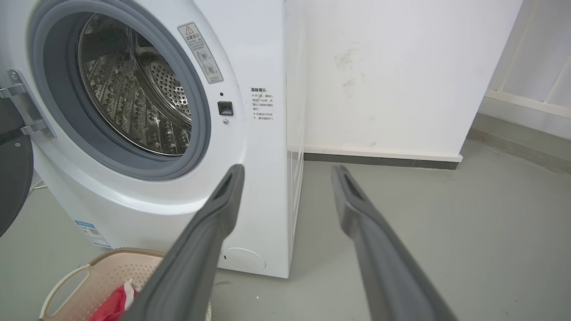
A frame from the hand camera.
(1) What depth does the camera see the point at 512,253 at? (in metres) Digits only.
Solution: 0.616
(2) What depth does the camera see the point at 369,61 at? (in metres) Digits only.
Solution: 0.799
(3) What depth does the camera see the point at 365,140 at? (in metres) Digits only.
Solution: 0.967
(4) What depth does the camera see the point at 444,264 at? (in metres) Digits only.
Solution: 0.606
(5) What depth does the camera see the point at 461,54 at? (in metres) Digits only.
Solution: 0.723
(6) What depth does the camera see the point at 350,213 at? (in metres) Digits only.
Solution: 0.086
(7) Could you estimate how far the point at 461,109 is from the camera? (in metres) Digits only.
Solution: 0.818
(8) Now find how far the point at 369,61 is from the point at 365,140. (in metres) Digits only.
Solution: 0.326
